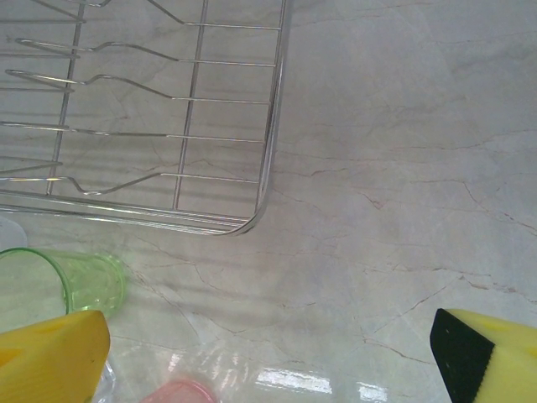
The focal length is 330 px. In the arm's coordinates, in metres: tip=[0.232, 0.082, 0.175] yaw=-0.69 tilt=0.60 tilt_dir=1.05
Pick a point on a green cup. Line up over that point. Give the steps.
Green cup: at (45, 285)
Spot straight below the gripper: (294, 276)
Gap right in the picture ≈ -0.216 m
Gap up in the picture ≈ -0.007 m
Picture right, in the arm's axes = (cos(yaw), sin(yaw)) = (cos(-0.69), sin(-0.69)) = (0.771, -0.637)
Picture up, in the arm's axes = (-sin(yaw), cos(yaw)) = (0.637, 0.771)
Move = gap right · picture right + gap up · picture up = -0.216 · (0.771, -0.637) + (-0.007) · (0.637, 0.771) = (-0.171, 0.132) m
New position = tip + move = (0.232, 0.082) + (-0.171, 0.132) = (0.061, 0.214) m
Distance to move = √((-0.171)² + 0.132²) = 0.216 m
Lined up already (within 0.02 m)? 0.216 ≥ 0.02, so no
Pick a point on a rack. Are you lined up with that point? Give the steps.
Rack: at (79, 159)
Spot straight below the gripper: (294, 276)
Gap right in the picture ≈ -0.188 m
Gap up in the picture ≈ 0.103 m
Picture right, in the arm's axes = (cos(yaw), sin(yaw)) = (cos(-0.69), sin(-0.69)) = (0.771, -0.637)
Picture up, in the arm's axes = (-sin(yaw), cos(yaw)) = (0.637, 0.771)
Move = gap right · picture right + gap up · picture up = -0.188 · (0.771, -0.637) + 0.103 · (0.637, 0.771) = (-0.079, 0.199) m
New position = tip + move = (0.232, 0.082) + (-0.079, 0.199) = (0.153, 0.281) m
Distance to move = √((-0.079)² + 0.199²) = 0.214 m
Lined up (within 0.02 m)? 0.214 ≥ 0.02, so no
